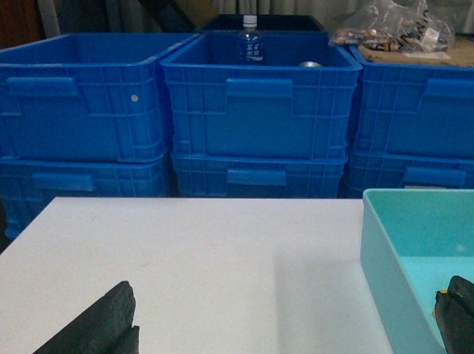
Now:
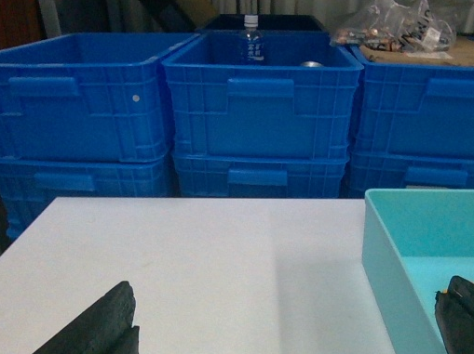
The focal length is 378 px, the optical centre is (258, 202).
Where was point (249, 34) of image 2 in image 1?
[248, 34]
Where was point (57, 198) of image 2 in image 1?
[56, 198]
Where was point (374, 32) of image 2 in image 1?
[373, 32]
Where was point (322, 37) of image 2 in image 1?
[321, 37]
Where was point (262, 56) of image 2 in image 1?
[260, 56]
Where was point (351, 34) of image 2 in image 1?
[350, 35]
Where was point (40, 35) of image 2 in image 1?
[39, 35]
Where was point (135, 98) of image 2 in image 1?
[134, 98]
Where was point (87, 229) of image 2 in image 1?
[85, 229]
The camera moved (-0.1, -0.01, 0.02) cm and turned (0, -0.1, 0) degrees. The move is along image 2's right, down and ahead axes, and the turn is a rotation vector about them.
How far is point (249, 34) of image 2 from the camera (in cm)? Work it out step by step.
In image 1: (248, 34)
Lens distortion: small
With the camera's turn undone = (248, 34) rotated by (0, 0.1, 0) degrees = (249, 34)
Parallax in x = 249 − 249 = 0 px, too small to triangulate
Depth by eye ≈ 86.2 cm
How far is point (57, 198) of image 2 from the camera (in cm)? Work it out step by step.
In image 1: (56, 198)
Lens distortion: small
With the camera's turn undone = (56, 198) rotated by (0, 0.1, 0) degrees = (57, 198)
Parallax in x = 57 − 57 = 0 px, too small to triangulate
Depth by eye ≈ 63.1 cm
